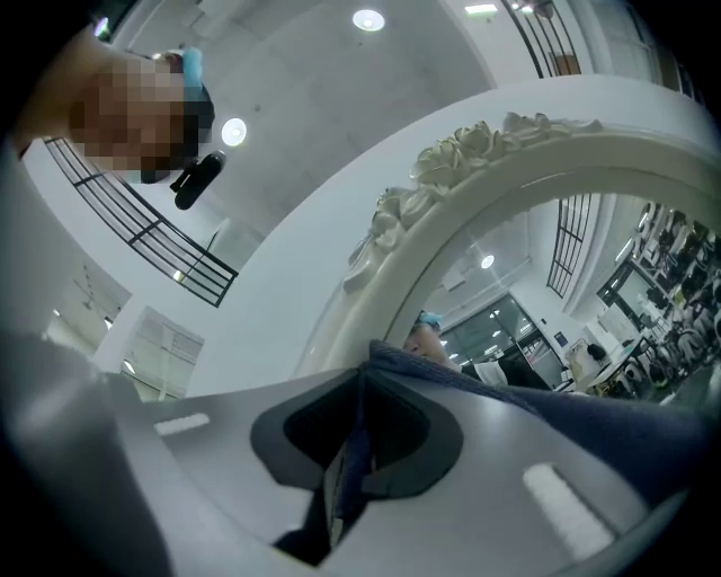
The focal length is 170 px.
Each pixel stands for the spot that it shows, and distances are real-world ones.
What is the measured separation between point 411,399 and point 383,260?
9.1cm

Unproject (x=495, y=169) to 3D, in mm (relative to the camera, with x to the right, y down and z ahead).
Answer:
(115, -101, 109)

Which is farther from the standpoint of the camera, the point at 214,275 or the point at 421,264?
the point at 214,275

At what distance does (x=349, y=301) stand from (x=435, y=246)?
0.083 m

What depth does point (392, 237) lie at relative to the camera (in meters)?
0.129

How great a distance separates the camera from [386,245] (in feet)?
0.423

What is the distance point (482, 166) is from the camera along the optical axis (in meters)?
0.112

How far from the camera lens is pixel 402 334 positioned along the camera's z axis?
0.136m

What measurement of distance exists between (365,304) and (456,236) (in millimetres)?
102

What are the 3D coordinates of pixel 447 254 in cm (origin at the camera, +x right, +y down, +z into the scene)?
(7.7, -2.8, 14.3)

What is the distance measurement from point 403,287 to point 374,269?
26 mm

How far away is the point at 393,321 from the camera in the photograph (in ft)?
0.414

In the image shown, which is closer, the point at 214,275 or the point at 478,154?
the point at 478,154

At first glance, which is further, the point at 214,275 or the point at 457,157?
the point at 214,275

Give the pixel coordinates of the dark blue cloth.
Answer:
(568, 419)

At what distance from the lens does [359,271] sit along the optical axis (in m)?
0.128

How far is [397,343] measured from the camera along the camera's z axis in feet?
0.432

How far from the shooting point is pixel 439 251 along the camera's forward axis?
13.8 centimetres
